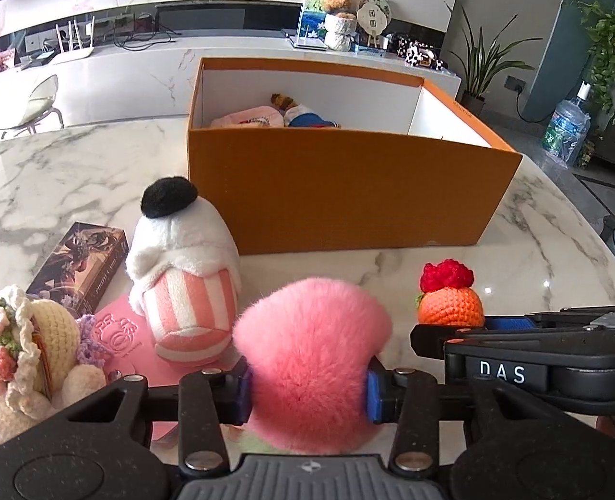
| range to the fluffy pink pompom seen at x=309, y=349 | 5in |
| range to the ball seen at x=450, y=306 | 7in |
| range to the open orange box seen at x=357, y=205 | 11in |
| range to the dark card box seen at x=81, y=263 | 9in |
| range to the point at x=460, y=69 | 66in |
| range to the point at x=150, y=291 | 7in |
